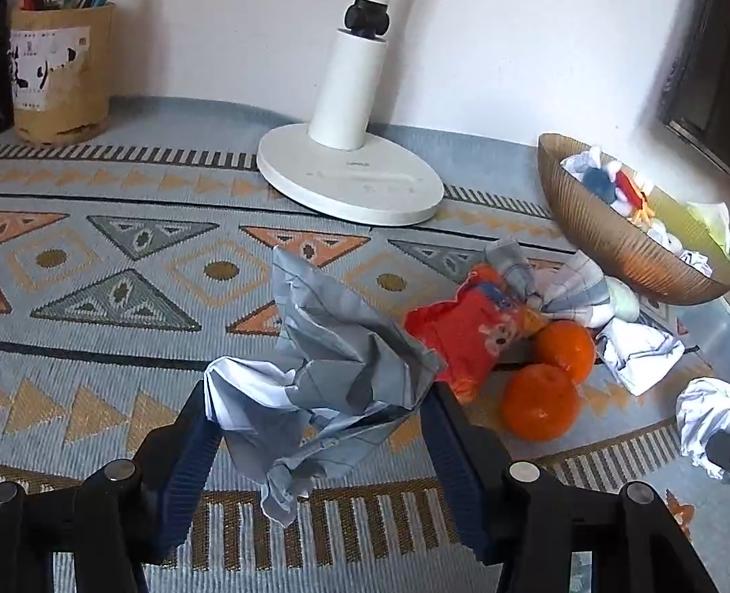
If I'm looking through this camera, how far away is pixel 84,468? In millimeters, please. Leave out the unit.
117
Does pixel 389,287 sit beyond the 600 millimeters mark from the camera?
No.
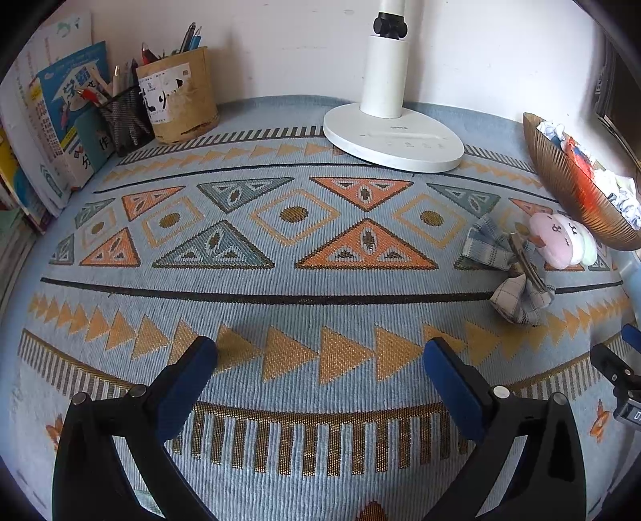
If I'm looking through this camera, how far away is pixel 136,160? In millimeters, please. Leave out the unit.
239
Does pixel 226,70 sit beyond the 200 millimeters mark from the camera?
Yes.
